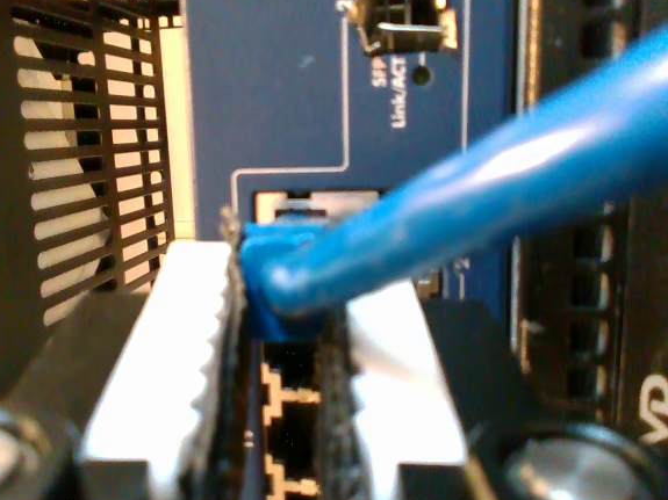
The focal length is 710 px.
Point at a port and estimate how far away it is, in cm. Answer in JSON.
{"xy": [396, 22], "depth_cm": 9.2}
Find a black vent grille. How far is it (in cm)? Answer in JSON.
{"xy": [90, 77], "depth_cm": 39.4}
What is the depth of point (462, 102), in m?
0.09
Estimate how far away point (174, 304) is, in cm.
8.9
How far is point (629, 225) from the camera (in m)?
0.08
